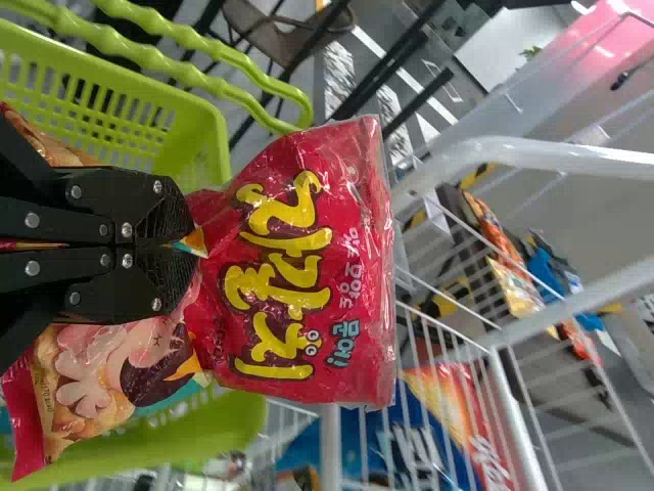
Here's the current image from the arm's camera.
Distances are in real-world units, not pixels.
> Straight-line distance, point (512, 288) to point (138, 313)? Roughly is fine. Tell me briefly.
Roughly 1085 millimetres.
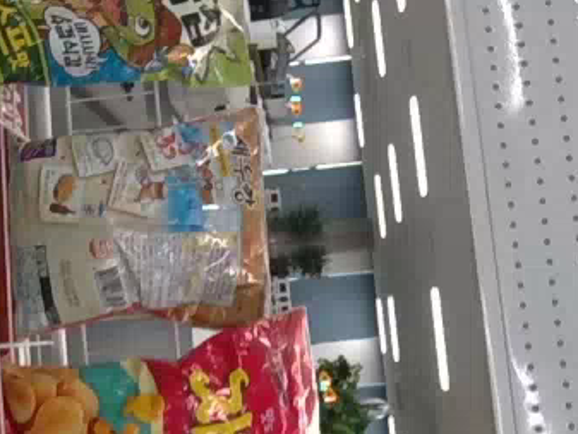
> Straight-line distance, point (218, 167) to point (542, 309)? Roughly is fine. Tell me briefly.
Roughly 267 millimetres.
